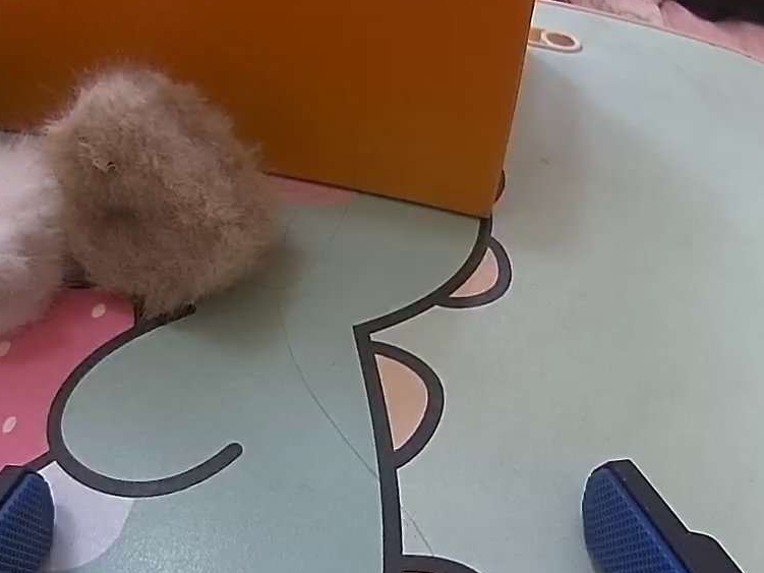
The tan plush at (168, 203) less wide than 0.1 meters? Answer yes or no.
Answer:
yes
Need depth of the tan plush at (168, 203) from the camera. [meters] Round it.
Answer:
approximately 0.13 meters
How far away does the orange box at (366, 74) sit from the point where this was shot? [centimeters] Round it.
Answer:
approximately 15 centimeters
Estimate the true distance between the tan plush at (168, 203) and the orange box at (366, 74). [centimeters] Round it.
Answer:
approximately 6 centimeters
